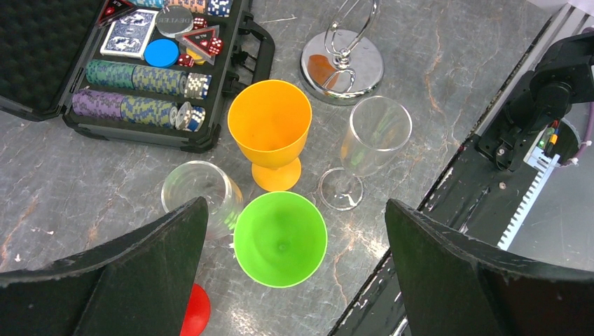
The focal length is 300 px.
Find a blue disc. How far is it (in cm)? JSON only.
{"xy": [162, 52], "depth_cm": 45.1}
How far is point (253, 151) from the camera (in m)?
0.290
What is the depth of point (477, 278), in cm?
7.2
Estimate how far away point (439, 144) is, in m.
0.486
